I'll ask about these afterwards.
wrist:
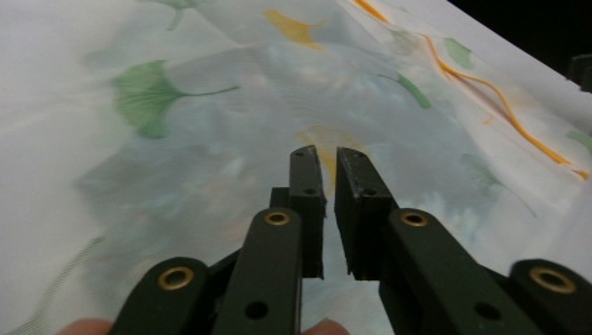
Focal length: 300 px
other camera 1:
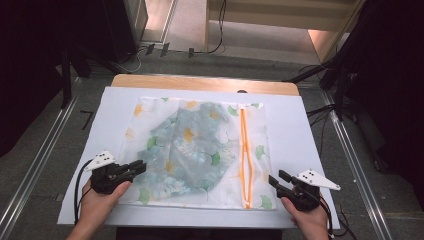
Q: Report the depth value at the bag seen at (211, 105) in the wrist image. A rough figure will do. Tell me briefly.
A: Estimated at 6 in.
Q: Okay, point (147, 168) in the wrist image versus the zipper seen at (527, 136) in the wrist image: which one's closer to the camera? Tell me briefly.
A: That would be point (147, 168) in the wrist image.
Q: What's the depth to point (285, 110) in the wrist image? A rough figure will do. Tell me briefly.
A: Around 7 in.
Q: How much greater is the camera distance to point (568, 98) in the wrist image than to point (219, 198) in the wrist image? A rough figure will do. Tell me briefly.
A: 10 in.
